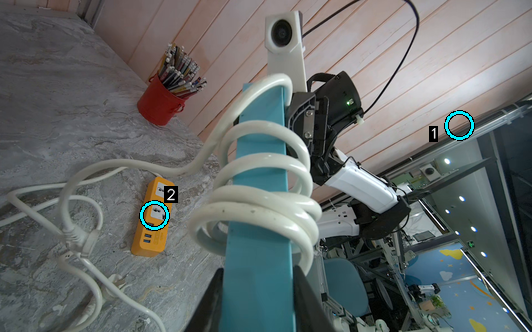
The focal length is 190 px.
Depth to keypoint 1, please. 61.4 centimetres
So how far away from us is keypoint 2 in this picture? 38.2 centimetres
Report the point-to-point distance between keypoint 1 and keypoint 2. 93.0 centimetres
